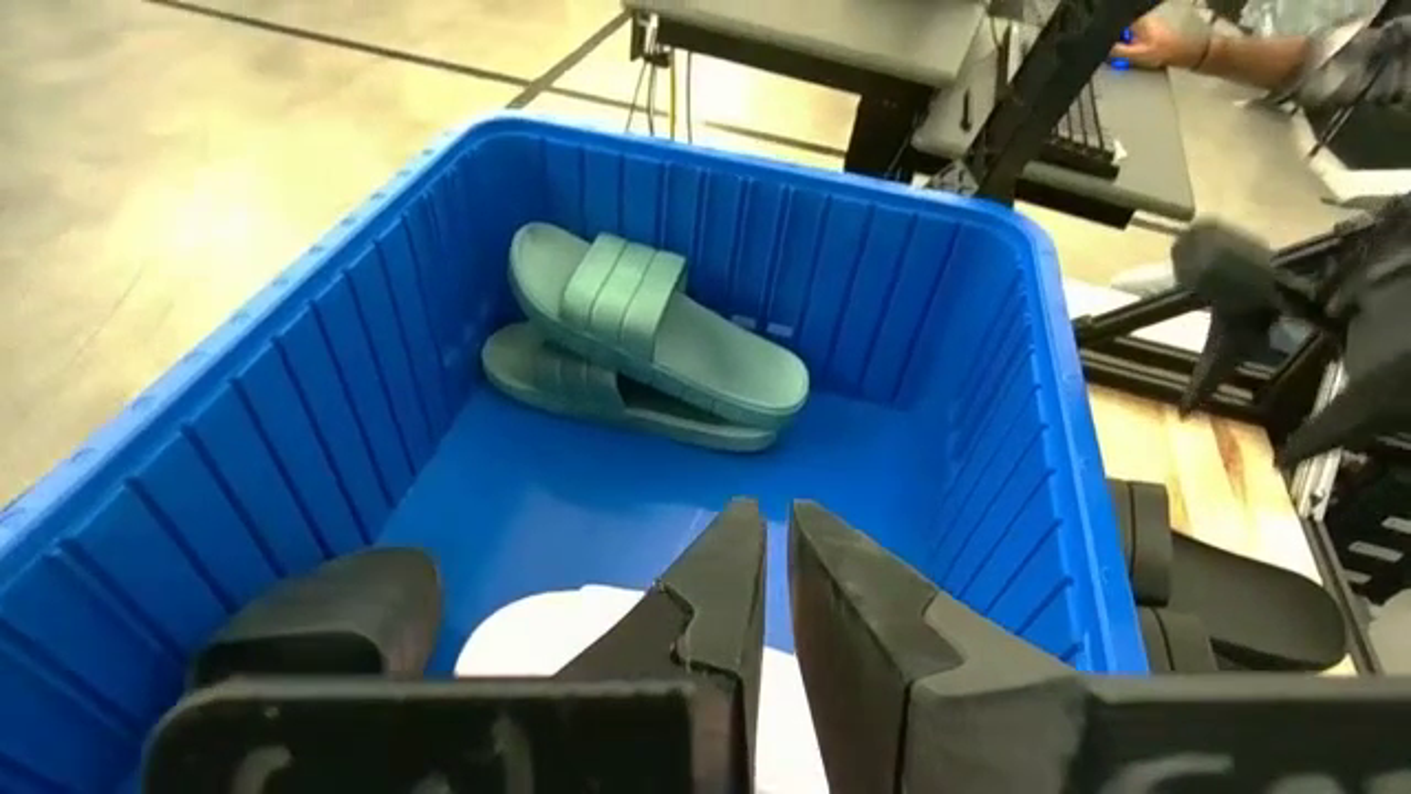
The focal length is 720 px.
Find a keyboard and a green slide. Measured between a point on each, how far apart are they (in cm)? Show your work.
Keyboard: pixel (1081, 146), depth ≈ 86.4 cm
Green slide: pixel (609, 307), depth ≈ 51.8 cm
Difference in the image plane ≈ 57.8 cm
Depth difference = 86.4 - 51.8 = 34.6 cm
Total distance = √(difference in the image plane² + depth difference²) = √(57.8² + 34.6²) = 67.4 cm
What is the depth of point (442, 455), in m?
0.540
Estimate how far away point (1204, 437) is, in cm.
66.8
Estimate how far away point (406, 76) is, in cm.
272.0
